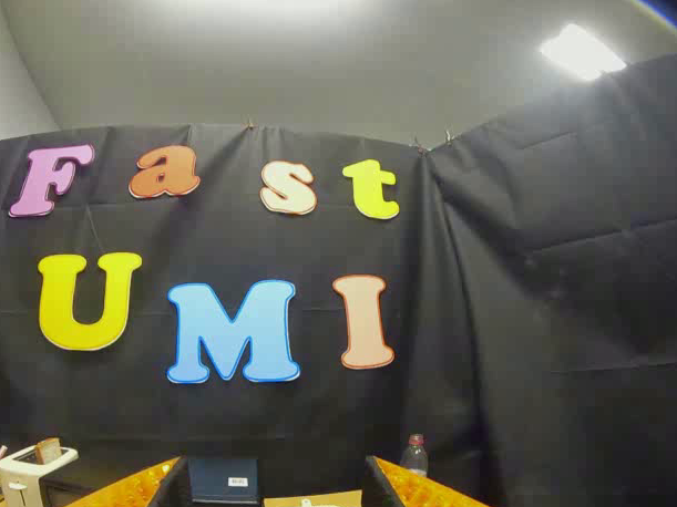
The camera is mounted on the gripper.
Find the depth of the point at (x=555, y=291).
76.1 cm
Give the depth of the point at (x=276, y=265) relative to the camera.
100.6 cm
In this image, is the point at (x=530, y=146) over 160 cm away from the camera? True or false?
False
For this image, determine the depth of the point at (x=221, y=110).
184.2 cm
